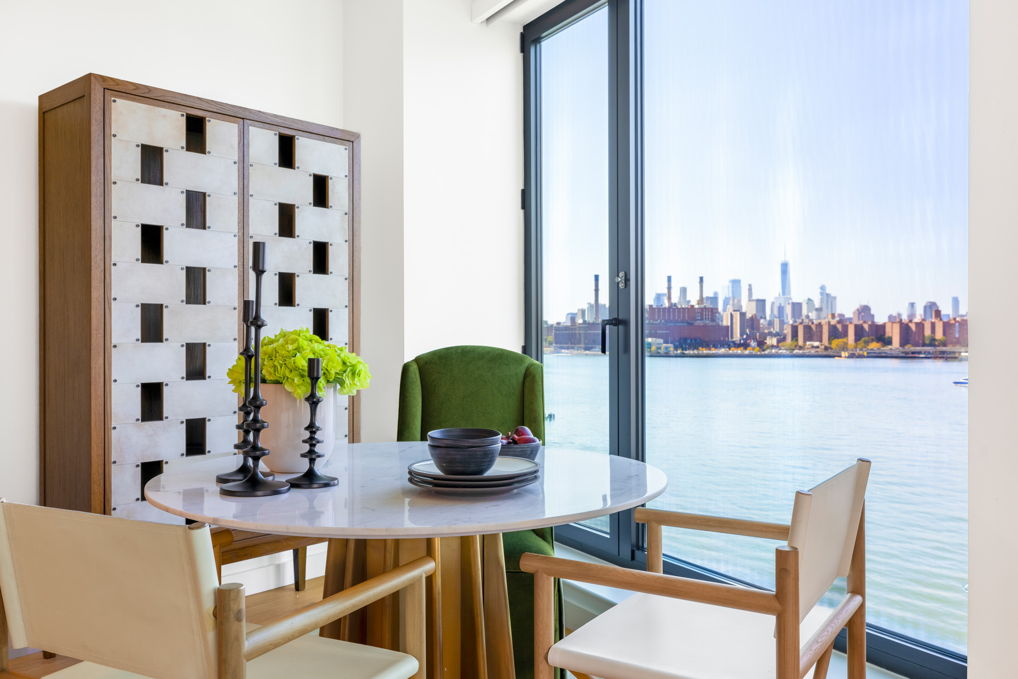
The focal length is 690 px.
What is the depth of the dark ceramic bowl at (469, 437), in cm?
146.2
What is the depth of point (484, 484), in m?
1.384
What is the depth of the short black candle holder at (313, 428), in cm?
149.1
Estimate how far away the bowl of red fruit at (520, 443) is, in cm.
161.3
